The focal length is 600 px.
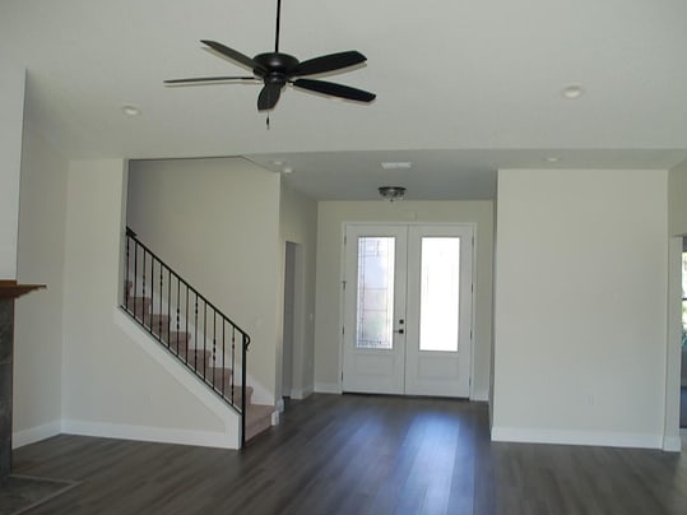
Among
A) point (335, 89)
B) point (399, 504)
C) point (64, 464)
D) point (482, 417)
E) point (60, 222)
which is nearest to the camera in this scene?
point (335, 89)

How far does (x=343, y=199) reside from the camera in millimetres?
8830

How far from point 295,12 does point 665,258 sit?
454 cm

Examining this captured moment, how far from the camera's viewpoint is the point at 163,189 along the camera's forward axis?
750 centimetres

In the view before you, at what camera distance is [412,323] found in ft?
28.6

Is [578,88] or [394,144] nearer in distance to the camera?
[578,88]

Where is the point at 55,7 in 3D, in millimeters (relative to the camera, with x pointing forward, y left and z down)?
(4316, 2052, -1784)

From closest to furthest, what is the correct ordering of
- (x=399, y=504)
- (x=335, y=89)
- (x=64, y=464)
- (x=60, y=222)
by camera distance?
(x=335, y=89) → (x=399, y=504) → (x=64, y=464) → (x=60, y=222)

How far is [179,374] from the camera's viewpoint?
603cm

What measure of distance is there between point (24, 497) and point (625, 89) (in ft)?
17.7

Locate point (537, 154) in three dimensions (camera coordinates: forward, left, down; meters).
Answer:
(5.74, -1.84, -0.98)

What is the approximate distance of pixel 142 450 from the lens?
227 inches

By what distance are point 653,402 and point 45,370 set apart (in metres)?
6.23

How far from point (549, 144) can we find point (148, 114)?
3603 millimetres

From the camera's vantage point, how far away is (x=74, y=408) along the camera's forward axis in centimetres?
635

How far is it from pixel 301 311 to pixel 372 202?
1.93 meters

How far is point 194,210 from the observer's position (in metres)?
7.41

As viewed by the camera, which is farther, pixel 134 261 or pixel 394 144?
pixel 134 261

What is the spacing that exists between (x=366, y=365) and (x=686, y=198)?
187 inches

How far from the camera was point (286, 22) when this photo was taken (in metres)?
4.17

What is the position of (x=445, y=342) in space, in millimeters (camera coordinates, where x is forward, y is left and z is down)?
(8630, -1460, 1214)

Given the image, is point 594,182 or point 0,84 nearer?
point 0,84

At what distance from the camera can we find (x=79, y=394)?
633 cm
